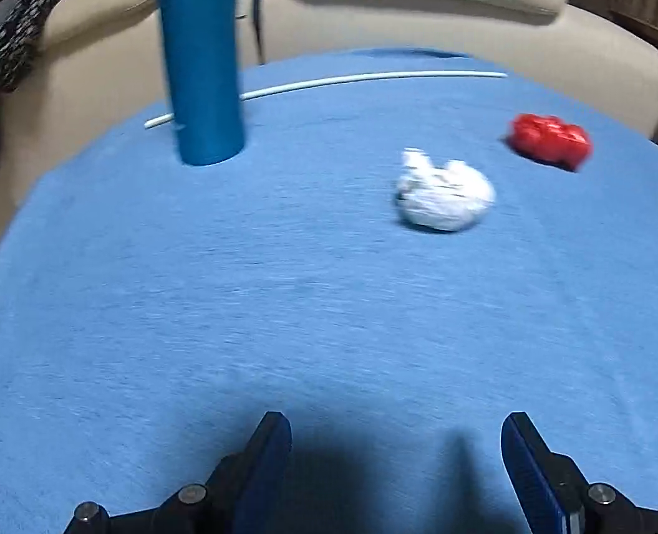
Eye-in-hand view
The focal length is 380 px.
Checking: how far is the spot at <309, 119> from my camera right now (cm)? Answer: That's 36 cm.
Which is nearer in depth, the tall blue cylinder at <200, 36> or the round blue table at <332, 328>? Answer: Pretty sure it's the round blue table.
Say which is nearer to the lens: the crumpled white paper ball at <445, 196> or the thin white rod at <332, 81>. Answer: The closer one is the crumpled white paper ball.
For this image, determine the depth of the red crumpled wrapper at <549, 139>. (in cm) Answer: About 29 cm from the camera.
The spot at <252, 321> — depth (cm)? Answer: 18 cm.
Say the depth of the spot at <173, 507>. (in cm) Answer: 7 cm.
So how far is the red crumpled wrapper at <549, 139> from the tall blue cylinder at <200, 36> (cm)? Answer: About 30 cm.
